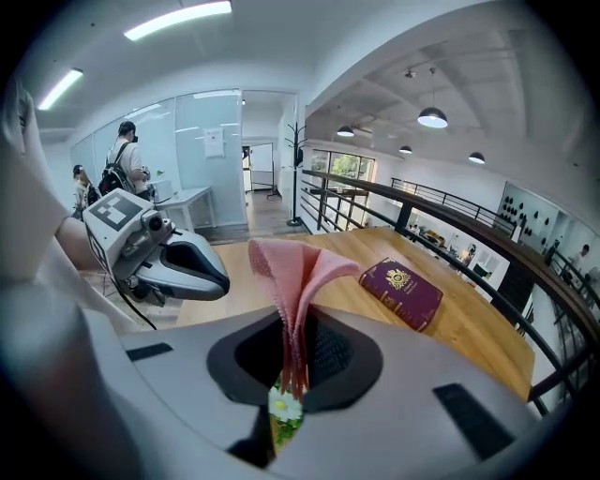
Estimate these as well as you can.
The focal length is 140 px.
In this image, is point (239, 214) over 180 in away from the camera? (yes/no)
no
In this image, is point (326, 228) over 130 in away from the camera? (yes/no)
no
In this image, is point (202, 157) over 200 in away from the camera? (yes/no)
no
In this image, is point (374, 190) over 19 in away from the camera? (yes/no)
yes
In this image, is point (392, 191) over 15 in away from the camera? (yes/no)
yes
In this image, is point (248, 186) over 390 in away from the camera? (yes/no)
no
